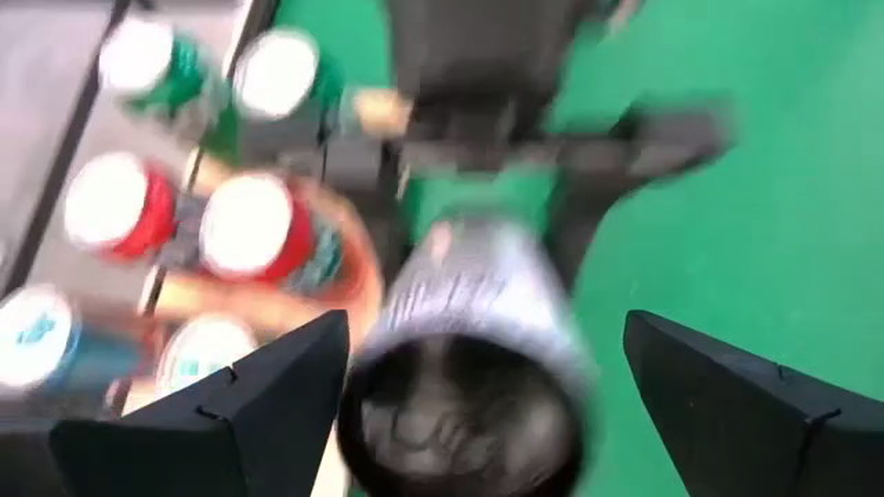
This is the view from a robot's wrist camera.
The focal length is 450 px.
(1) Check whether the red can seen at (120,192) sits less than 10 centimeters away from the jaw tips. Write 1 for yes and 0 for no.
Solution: 0
